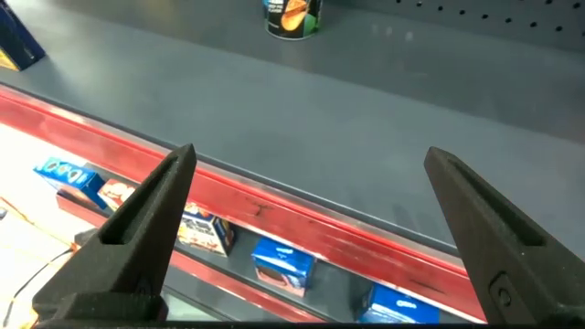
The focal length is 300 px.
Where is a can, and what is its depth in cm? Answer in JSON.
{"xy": [291, 15], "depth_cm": 37.1}
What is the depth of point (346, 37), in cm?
38.9
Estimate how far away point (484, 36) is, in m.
0.400
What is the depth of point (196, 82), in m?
0.329
